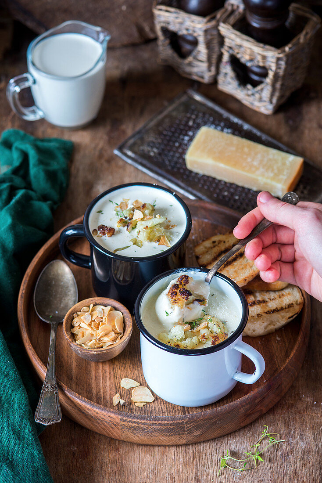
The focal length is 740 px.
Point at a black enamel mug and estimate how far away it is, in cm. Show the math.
Position in the image: (117, 264)
Endpoints: (80, 266), (191, 222)
Apparent size = √((191 − 80)² + (266 − 222)²) = 119 px
Physical size ≈ 10.3 cm
Distance from the camera = focal length × physical size / apparent size = 740 × 10.3 / 119 = 64.1 cm
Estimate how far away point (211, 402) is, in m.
0.597
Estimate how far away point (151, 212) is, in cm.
65.2
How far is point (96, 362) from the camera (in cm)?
63.5
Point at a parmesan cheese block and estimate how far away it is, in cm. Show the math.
Position in the image: (243, 162)
Endpoints: (189, 146), (299, 178)
Apparent size = √((299 − 189)² + (178 − 146)²) = 115 px
Physical size ≈ 12.6 cm
Distance from the camera = focal length × physical size / apparent size = 740 × 12.6 / 115 = 81.1 cm
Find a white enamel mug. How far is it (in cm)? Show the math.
Position in the image: (196, 363)
Endpoints: (169, 271), (211, 402)
Apparent size = √((211 − 169)² + (402 − 271)²) = 138 px
Physical size ≈ 10.7 cm
Distance from the camera = focal length × physical size / apparent size = 740 × 10.7 / 138 = 57.4 cm
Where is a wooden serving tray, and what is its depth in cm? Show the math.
Position in the image: (107, 375)
Endpoints: (25, 346), (295, 377)
Apparent size = √((295 − 25)² + (377 − 346)²) = 272 px
Physical size ≈ 22.7 cm
Distance from the camera = focal length × physical size / apparent size = 740 × 22.7 / 272 = 61.8 cm
